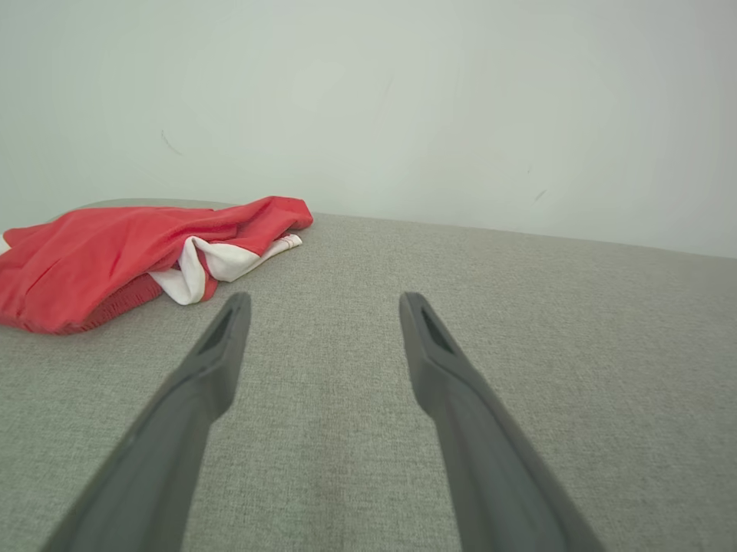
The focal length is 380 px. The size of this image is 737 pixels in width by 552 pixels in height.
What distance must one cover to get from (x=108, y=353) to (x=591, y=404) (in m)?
0.29

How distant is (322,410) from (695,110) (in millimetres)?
653

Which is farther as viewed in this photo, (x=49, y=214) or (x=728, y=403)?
(x=49, y=214)

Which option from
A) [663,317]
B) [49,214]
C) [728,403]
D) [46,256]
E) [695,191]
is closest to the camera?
[46,256]

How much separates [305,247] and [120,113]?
0.38m

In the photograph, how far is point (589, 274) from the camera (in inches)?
14.82

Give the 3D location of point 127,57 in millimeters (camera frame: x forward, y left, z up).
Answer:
(439, 315, 289)

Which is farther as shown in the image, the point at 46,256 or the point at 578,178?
the point at 578,178

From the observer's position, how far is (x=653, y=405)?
0.25 meters

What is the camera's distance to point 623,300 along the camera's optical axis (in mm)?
342

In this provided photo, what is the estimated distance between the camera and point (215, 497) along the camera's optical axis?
0.16 m

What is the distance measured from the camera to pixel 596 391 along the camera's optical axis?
0.25 m

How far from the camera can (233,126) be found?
1.641 ft

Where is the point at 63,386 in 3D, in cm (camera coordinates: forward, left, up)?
(18.8, 17.0, -6.3)

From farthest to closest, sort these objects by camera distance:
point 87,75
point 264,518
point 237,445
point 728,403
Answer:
point 87,75 > point 728,403 > point 237,445 > point 264,518

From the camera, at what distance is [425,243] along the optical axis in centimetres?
38.1

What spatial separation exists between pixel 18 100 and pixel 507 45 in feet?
2.20

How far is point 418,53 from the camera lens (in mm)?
473

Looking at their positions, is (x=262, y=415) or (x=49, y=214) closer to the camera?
(x=262, y=415)

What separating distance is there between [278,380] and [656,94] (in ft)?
2.02

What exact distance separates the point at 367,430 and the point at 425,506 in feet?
0.14

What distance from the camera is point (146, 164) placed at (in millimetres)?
518

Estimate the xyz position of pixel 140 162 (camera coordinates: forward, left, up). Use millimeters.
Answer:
(515, 341, 171)
